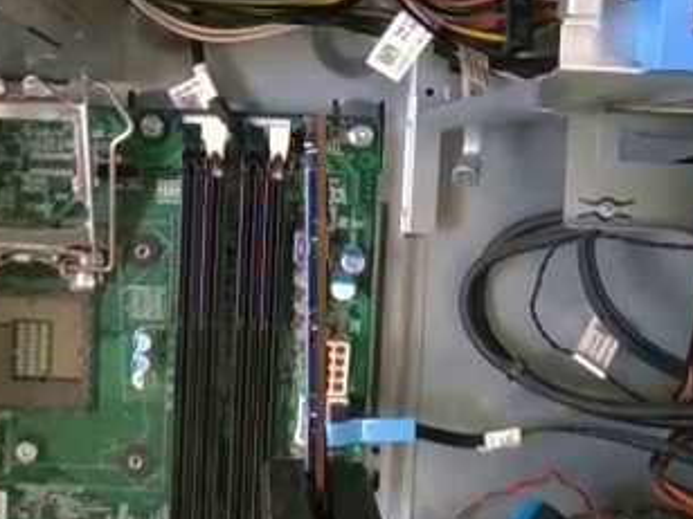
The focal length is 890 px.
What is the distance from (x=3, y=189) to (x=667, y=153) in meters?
0.22

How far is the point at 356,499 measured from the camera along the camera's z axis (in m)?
0.14

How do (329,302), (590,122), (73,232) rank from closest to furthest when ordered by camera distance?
(590,122), (73,232), (329,302)

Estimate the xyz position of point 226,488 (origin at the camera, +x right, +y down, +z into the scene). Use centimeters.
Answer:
(-4.3, 8.0, 31.3)

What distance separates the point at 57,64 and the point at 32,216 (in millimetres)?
76

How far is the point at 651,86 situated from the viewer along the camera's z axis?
17.9cm

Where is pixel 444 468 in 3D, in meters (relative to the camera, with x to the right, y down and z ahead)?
(0.036, 0.078, 0.340)

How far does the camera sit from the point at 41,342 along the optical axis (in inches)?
12.01

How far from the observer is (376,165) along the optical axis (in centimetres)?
31.1

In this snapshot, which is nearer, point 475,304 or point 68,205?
point 68,205

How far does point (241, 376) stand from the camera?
1.011 ft

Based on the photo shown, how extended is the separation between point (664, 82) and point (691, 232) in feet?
0.39

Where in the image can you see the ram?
(316,317)

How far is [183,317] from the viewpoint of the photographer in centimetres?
30.4

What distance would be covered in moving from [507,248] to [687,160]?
70 mm

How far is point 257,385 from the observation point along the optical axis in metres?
0.31

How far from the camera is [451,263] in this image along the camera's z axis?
13.05 inches

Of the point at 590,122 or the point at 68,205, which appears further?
the point at 68,205

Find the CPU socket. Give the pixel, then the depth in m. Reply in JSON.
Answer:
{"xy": [28, 340], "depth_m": 0.304}
